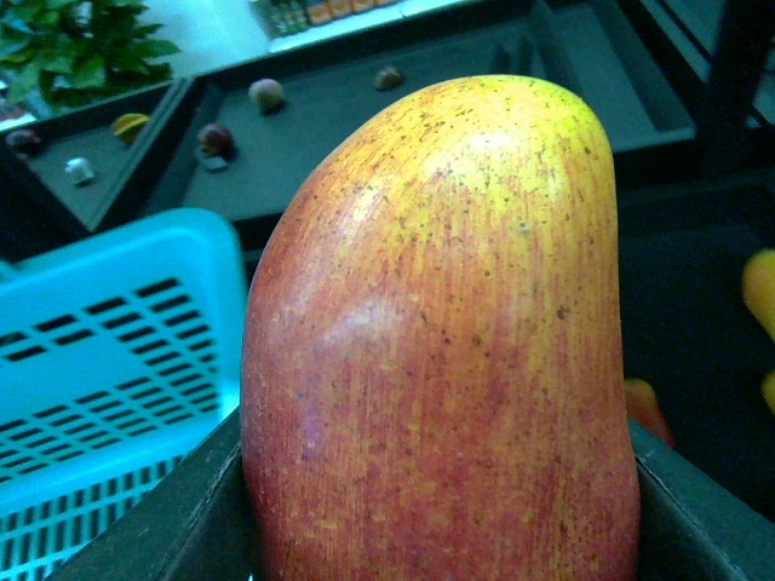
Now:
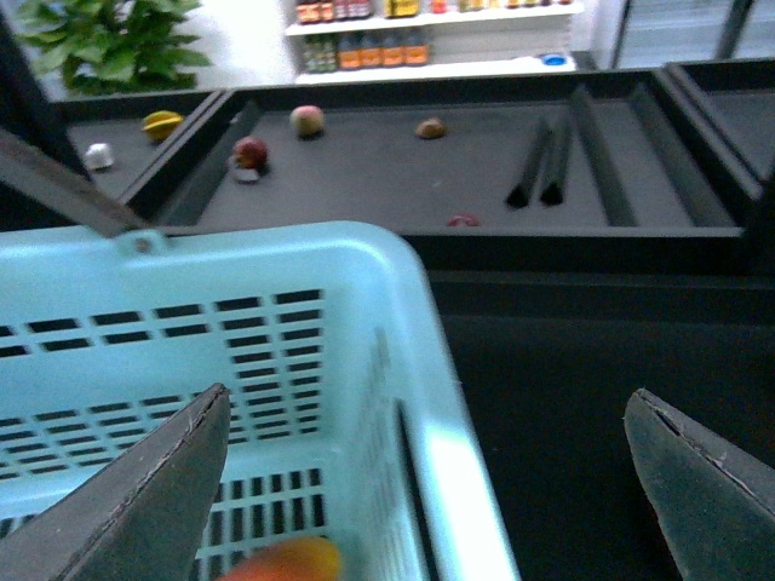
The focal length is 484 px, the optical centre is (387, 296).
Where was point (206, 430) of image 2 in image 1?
on the gripper
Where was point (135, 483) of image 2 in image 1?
on the gripper
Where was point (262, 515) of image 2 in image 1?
hidden
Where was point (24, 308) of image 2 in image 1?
out of view
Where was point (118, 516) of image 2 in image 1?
on the gripper
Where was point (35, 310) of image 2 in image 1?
out of view
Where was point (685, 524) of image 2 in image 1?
on the gripper
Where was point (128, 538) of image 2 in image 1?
on the gripper
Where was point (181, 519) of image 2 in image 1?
on the gripper
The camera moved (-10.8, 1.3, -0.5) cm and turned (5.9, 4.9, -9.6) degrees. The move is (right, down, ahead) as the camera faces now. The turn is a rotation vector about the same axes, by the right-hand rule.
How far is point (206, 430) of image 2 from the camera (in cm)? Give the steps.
In image 1: it moves with the camera, so can't triangulate
Depth by eye ≈ 8.6 cm
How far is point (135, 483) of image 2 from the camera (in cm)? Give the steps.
In image 1: it moves with the camera, so can't triangulate
Depth by eye ≈ 6.9 cm
